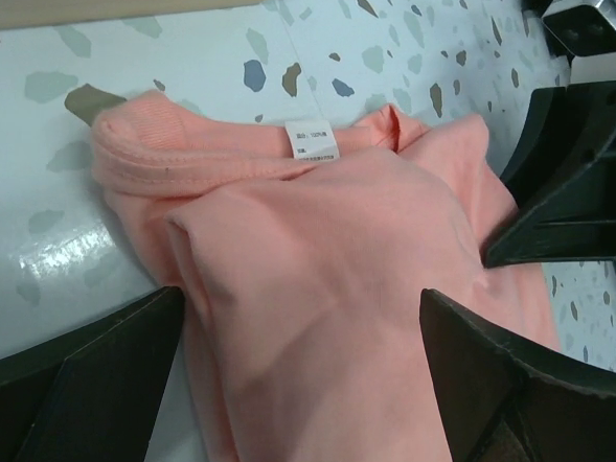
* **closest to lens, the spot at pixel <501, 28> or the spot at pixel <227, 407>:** spot at pixel <227, 407>
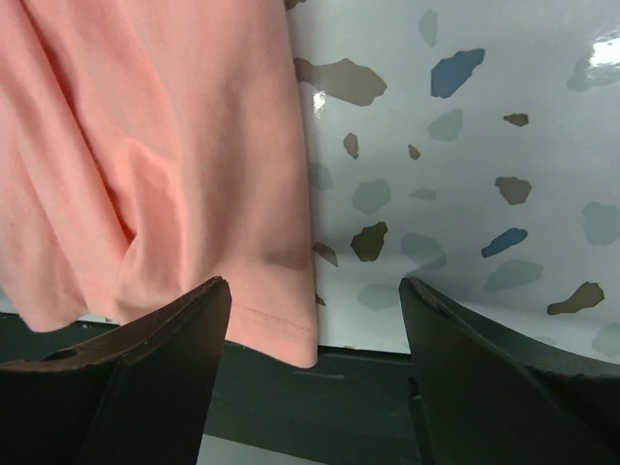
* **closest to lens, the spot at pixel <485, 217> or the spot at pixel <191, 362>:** spot at pixel <191, 362>
